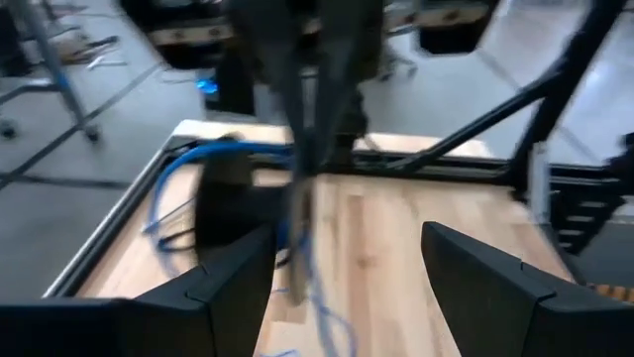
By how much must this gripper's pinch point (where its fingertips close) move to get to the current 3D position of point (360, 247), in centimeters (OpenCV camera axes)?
(5.8, 9.0, 41.8)

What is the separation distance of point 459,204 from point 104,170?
6.580 feet

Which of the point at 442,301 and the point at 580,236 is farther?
the point at 580,236

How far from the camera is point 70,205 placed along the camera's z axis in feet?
5.417

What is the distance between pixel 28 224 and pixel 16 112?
1.400 meters

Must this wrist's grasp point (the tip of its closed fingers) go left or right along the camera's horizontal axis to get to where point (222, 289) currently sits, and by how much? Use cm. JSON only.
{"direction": "left", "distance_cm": 2.9}

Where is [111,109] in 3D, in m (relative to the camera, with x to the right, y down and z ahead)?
(-1.612, -0.556, 2.471)

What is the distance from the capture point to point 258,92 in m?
2.265

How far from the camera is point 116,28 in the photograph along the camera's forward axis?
404.1cm

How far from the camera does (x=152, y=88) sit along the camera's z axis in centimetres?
279.8

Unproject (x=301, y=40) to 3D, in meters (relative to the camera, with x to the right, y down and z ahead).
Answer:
(-0.008, -0.065, 0.148)

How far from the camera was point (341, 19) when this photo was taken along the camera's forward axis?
135mm

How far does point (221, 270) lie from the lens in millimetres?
71

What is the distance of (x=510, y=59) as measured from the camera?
3.465 m

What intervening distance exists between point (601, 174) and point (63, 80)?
8.129 feet

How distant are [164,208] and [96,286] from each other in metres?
0.165

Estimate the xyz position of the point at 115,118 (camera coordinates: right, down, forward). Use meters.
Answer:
(-1.512, -0.465, 2.364)

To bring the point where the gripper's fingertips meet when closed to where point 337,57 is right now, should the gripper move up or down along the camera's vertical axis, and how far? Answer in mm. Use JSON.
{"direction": "up", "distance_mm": 72}

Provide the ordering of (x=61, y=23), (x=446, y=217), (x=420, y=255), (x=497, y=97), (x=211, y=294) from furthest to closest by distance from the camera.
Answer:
(x=61, y=23) → (x=497, y=97) → (x=446, y=217) → (x=420, y=255) → (x=211, y=294)

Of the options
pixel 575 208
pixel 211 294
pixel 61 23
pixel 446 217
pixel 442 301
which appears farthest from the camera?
pixel 61 23

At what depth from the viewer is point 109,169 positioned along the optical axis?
190.1 centimetres

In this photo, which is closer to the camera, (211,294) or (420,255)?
(211,294)

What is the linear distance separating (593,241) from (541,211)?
299 millimetres

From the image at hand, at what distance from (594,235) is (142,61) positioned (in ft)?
12.452

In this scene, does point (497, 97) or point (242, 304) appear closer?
point (242, 304)

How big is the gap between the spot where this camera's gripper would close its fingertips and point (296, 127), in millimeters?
52

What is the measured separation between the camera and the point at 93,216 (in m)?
1.596
